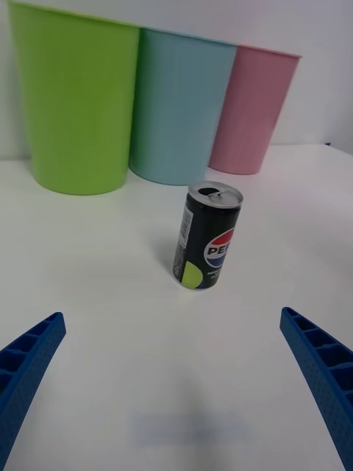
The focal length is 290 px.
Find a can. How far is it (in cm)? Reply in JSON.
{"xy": [209, 221], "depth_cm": 25.9}
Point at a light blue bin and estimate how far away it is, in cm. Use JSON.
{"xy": [179, 96], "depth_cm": 42.4}
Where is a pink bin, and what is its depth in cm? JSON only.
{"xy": [257, 90], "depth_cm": 50.6}
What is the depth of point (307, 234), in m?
0.44
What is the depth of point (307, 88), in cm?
76.9
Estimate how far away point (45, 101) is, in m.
0.36
